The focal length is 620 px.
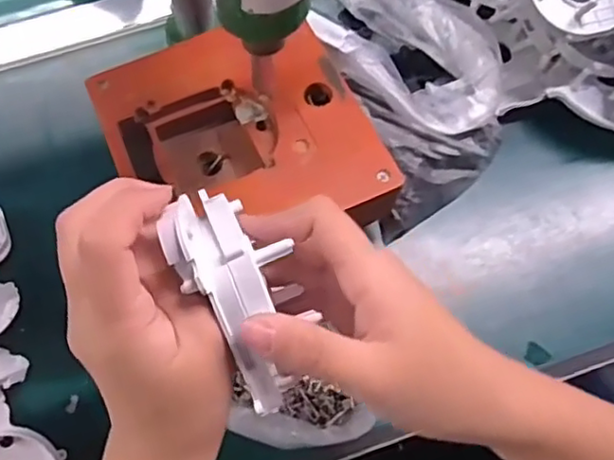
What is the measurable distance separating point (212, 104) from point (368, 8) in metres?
0.161

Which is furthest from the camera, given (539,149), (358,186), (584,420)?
(539,149)

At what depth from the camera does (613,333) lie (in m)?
0.420

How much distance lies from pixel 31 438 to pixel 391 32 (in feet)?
1.207

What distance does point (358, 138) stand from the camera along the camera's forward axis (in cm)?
38.0

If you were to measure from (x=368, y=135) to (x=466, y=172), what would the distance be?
0.301 feet

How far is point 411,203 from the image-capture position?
42.2 cm

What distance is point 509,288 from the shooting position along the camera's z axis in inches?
16.80

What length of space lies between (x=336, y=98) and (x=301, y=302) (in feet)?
0.483

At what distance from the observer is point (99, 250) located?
0.211 m

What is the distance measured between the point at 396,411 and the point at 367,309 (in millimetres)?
40

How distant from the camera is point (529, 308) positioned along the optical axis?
421mm

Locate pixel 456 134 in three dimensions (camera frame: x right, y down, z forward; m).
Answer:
(0.097, -0.064, 0.426)

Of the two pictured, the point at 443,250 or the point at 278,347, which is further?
the point at 443,250

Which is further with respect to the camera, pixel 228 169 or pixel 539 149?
pixel 539 149

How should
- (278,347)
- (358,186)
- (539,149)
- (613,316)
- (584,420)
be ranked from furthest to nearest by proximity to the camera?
(539,149) > (613,316) > (358,186) > (584,420) > (278,347)

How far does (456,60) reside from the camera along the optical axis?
0.462 meters

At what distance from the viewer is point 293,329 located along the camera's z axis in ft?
0.795

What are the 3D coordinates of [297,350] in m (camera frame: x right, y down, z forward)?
(-0.004, 0.046, 0.241)

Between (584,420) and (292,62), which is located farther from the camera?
(292,62)

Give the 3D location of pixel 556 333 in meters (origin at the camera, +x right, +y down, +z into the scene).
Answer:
(0.154, 0.064, 0.416)

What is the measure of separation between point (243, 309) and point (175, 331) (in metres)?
0.028

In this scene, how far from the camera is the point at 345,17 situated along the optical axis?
1.625 ft
